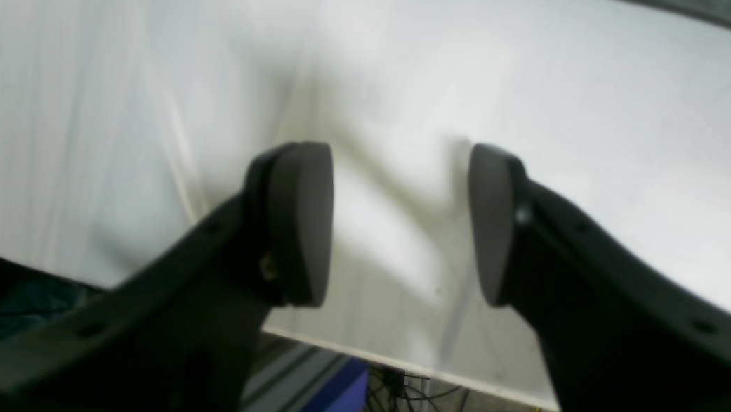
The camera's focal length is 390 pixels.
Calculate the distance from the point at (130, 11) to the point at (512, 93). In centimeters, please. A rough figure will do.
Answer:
15
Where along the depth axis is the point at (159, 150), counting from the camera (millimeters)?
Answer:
159
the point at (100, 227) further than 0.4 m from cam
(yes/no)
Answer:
No.
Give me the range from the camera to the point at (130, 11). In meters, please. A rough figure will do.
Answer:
0.16
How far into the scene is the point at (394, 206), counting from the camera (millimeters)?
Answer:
127
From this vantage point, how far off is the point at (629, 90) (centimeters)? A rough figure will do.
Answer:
10
